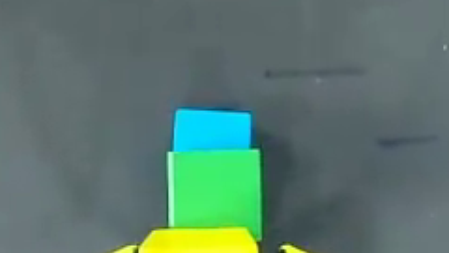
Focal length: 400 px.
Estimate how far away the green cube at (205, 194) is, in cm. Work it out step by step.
Real span ≈ 2.9 cm
Opposite edges: (169, 194), (260, 194)
Span in the image = 260 − 169 = 91 px
Depth = focal length × real span ÷ span in the image = 400 × 2.9 ÷ 91 = 12.7 cm
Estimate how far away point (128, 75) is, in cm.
18.4
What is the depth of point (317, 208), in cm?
18.0
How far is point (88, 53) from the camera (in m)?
0.18
